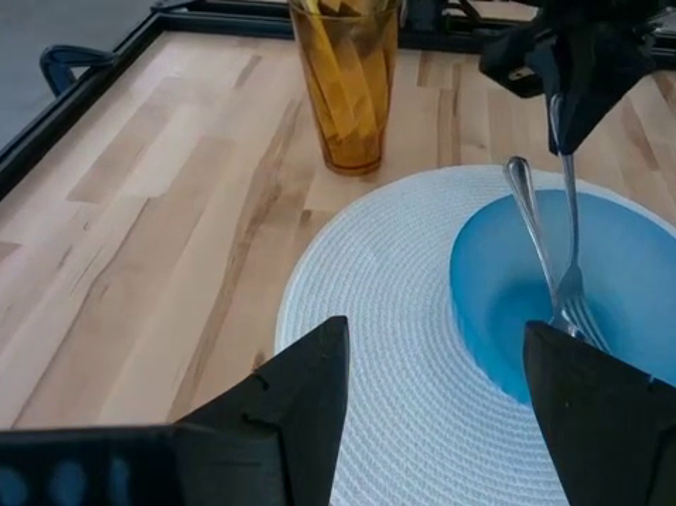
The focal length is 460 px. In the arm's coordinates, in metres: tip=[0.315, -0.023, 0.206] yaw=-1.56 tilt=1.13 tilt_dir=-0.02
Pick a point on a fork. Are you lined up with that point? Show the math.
Fork: at (574, 266)
Where the gripper would land, going straight down: below the picture
Gap right in the picture ≈ 0.138 m
Gap up in the picture ≈ 0.192 m
Picture right, in the arm's axes = (cos(yaw), sin(yaw)) = (cos(-1.56), sin(-1.56)) = (0.011, -1.000)
Picture up, in the arm's axes = (-sin(yaw), cos(yaw)) = (1.000, 0.011)
Move = gap right × picture right + gap up × picture up = 0.138 × (0.011, -1.000) + 0.192 × (1.000, 0.011) = (0.194, -0.136) m
New position = tip + move = (0.315, -0.023) + (0.194, -0.136) = (0.509, -0.159) m
Distance to move = √(0.194² + (-0.136)²) = 0.237 m
Lined up (within 0.02 m)? 0.237 ≥ 0.02, so no
